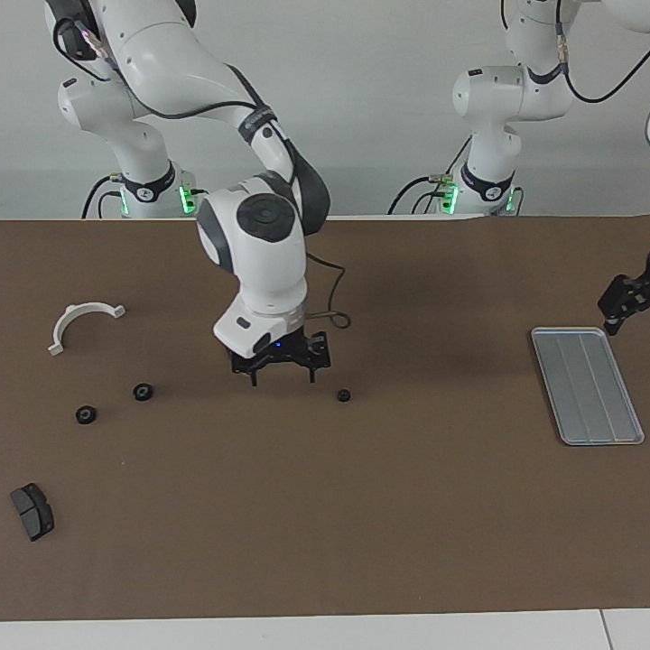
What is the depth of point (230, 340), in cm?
71.4
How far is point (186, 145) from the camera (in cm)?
181.8
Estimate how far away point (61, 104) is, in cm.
107.8
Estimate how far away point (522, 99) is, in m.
1.122
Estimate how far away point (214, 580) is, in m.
0.804
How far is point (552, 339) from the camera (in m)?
1.053
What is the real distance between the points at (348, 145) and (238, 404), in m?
1.172
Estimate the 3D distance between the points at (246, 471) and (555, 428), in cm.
52.7
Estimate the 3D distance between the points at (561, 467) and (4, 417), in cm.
94.0
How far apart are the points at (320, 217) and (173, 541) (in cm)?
52.9
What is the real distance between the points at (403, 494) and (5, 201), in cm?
179.1
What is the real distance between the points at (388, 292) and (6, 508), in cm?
76.3
